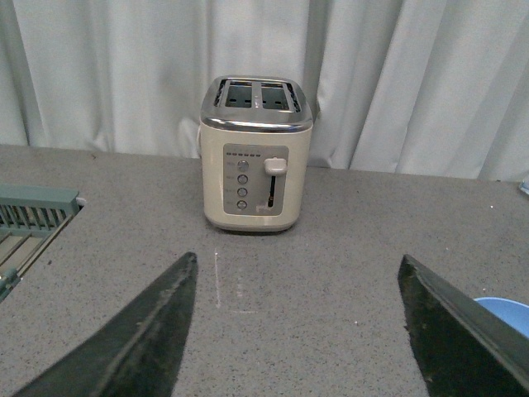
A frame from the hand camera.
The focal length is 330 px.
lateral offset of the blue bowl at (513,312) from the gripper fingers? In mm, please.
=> 263mm right
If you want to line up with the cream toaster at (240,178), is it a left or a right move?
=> left
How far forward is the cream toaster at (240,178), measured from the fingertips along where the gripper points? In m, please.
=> 0.323m
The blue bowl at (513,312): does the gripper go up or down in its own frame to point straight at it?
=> down
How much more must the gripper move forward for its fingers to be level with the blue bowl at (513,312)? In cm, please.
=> 17.1cm
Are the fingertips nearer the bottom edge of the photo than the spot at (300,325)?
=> no
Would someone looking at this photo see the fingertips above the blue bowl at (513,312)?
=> yes
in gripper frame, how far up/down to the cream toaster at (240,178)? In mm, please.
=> 126mm down
